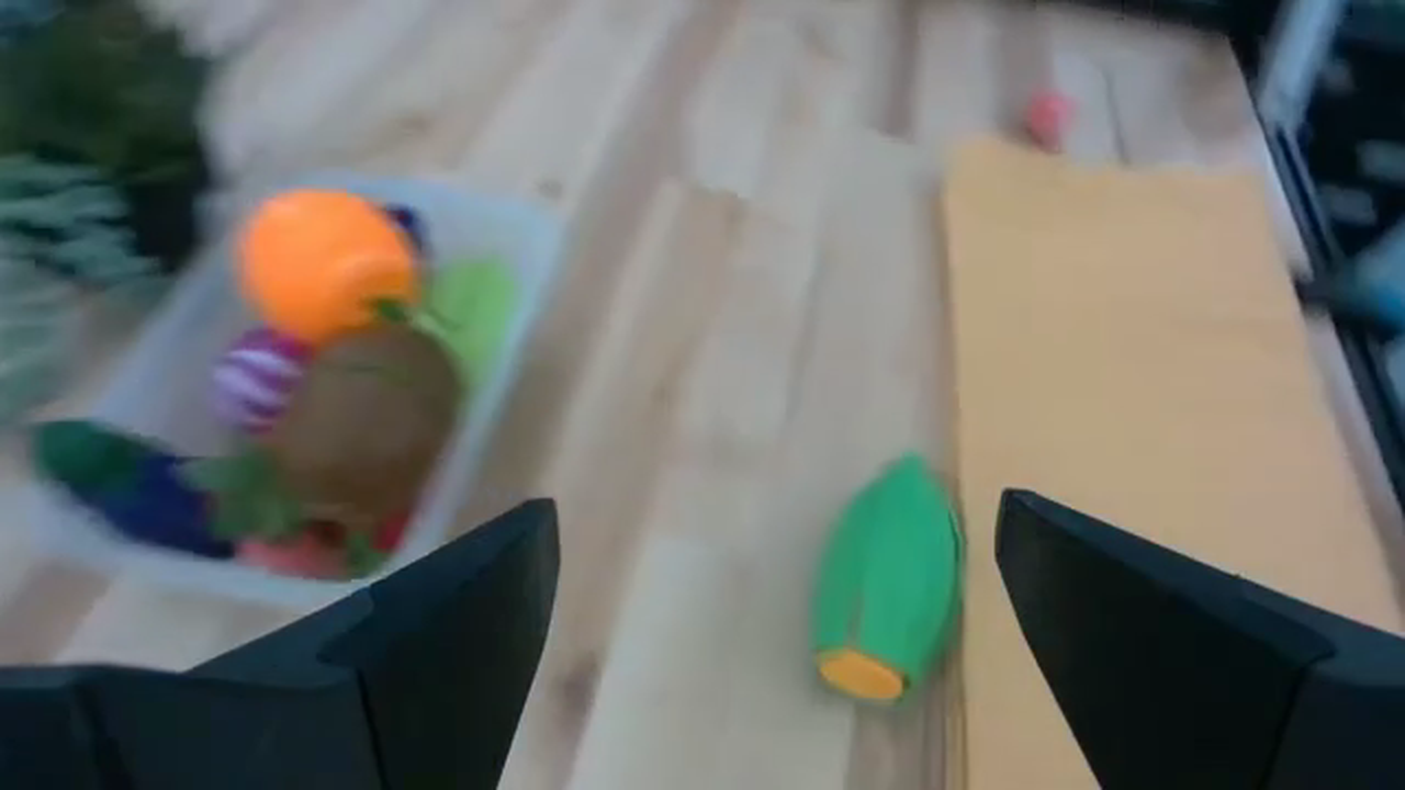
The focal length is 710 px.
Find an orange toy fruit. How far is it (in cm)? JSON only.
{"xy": [323, 244], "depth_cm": 22.6}
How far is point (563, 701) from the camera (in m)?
0.24
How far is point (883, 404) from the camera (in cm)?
32.0
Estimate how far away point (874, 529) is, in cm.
24.1
